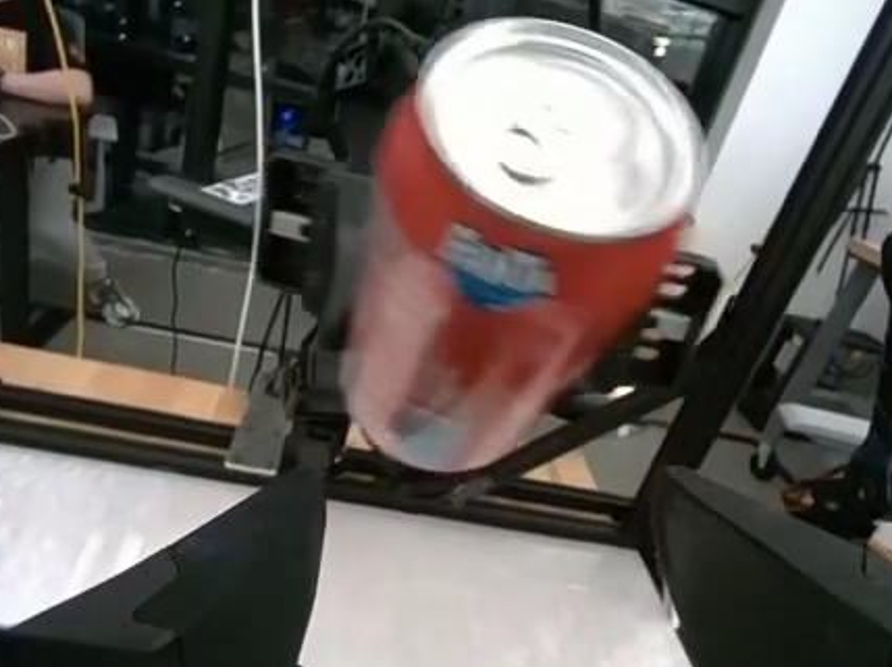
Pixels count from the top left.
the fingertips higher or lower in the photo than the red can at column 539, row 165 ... lower
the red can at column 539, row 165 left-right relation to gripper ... right
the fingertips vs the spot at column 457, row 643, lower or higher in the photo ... higher
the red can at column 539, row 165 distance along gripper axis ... 1.3 inches
